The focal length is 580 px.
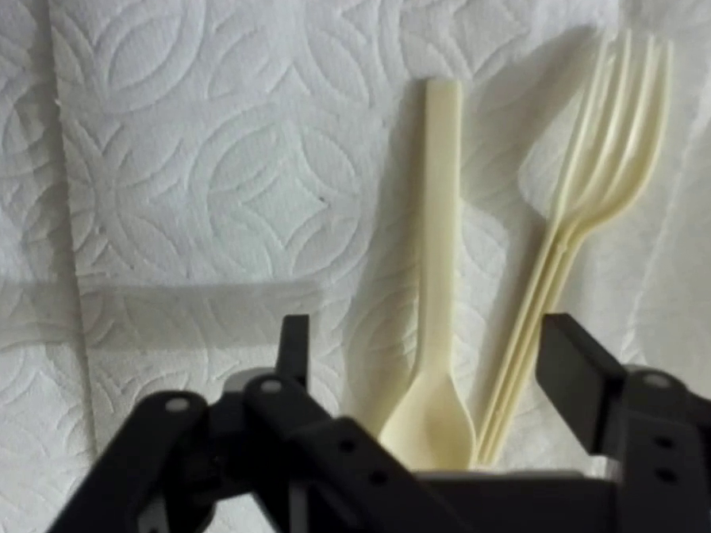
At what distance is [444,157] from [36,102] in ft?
0.387

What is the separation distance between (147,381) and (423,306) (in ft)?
0.314

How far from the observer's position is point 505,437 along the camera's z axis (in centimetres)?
21.4

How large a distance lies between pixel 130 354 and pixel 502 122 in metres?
0.139

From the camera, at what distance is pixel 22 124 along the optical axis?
0.530 ft

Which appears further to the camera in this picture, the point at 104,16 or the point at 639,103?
the point at 639,103

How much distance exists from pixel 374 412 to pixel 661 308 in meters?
0.105

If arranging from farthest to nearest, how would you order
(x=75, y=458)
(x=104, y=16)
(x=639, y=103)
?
(x=75, y=458) → (x=639, y=103) → (x=104, y=16)

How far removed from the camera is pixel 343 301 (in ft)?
0.627

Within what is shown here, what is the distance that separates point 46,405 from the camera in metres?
0.192

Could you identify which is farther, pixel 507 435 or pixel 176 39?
pixel 507 435

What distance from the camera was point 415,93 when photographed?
17.1cm

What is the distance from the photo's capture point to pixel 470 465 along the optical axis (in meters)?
0.215

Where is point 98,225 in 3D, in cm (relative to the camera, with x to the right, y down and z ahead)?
(-7.8, -1.2, 17.2)

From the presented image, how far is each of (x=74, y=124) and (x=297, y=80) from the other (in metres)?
0.065

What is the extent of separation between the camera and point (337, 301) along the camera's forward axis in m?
0.191

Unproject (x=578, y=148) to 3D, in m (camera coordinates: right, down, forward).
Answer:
(0.066, -0.035, 0.179)

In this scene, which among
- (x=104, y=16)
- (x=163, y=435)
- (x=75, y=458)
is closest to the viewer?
(x=163, y=435)

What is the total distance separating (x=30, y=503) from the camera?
8.07 inches

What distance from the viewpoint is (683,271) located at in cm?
20.2

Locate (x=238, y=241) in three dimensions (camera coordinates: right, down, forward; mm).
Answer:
(-36, -8, 179)

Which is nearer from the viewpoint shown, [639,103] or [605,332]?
[639,103]

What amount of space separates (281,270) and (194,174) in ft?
0.130
